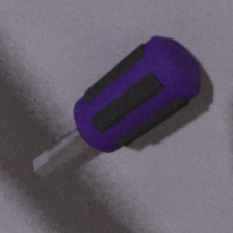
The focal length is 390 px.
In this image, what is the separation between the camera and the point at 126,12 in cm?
11.9

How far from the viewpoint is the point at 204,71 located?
12.9 cm

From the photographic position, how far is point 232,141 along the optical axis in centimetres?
14.7

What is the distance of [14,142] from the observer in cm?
16.7

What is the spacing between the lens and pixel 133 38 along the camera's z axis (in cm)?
12.5
